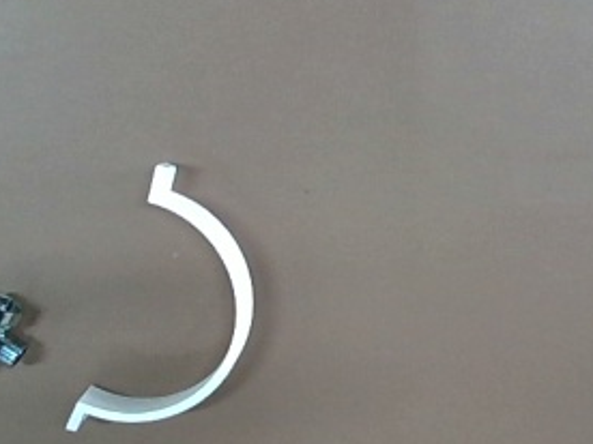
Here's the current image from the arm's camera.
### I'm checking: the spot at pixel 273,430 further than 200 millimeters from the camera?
Yes

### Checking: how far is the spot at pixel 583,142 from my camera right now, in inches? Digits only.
21.0

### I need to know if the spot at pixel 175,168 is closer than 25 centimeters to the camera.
No

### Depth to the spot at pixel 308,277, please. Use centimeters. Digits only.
56.9

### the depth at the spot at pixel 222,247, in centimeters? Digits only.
56.3

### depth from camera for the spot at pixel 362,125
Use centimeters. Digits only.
54.9

